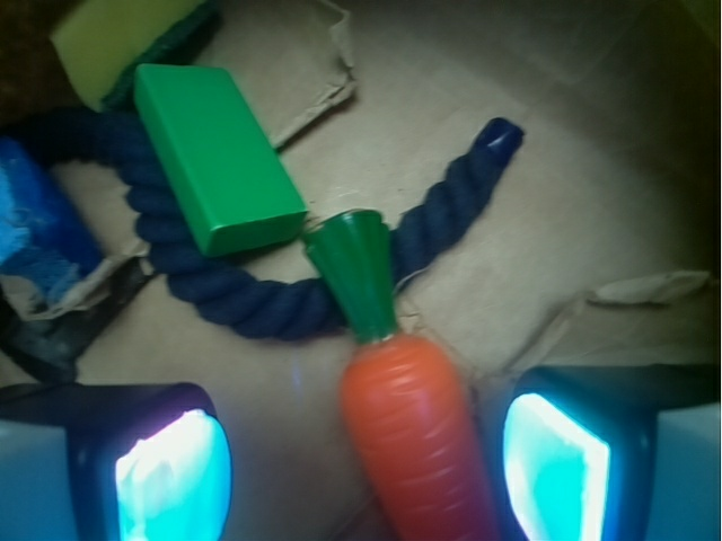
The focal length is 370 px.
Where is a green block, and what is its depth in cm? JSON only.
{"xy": [241, 203], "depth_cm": 9.5}
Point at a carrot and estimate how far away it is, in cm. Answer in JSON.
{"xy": [404, 408], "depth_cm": 8.1}
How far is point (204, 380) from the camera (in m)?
0.117
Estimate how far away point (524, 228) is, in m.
0.111
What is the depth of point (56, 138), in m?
0.125
